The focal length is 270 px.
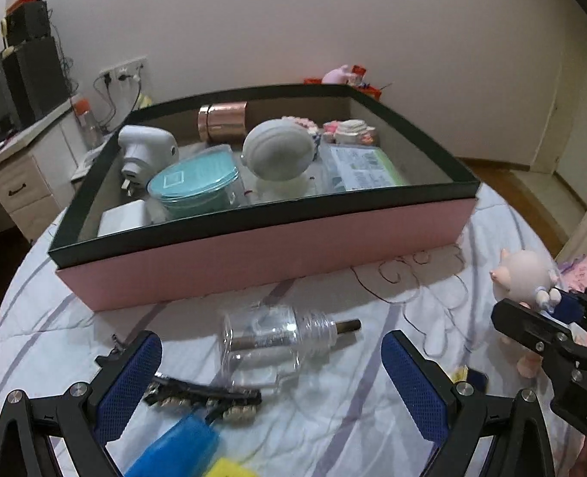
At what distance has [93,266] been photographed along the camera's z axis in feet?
0.361

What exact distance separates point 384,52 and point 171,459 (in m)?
1.604

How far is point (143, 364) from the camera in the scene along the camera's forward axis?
0.262 feet

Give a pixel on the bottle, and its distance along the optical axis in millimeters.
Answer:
[276, 343], 121 millimeters

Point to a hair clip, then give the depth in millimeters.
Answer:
(207,397), 101 millimeters

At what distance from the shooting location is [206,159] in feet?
0.618

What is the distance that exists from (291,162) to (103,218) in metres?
0.143

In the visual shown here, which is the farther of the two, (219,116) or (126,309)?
(219,116)

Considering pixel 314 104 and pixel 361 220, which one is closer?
pixel 361 220

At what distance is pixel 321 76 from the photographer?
45.57 inches

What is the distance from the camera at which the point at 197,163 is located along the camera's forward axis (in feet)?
0.611

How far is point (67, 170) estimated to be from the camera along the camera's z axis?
0.754 meters

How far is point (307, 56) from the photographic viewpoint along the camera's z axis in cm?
106.5

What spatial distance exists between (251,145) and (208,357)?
0.126m

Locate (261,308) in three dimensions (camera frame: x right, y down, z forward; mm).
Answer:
(-17, 38, 141)

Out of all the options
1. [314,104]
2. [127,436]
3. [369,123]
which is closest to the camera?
[127,436]

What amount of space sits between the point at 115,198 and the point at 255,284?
0.146 m

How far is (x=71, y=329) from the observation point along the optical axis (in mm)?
121

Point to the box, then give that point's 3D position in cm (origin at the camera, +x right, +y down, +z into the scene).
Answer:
(267,252), at (-1.4, 0.7, 13.8)

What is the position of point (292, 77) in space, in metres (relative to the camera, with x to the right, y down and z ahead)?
(0.014, -0.790, 1.132)

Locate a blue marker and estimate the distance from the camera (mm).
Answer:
[172,459], 73 mm
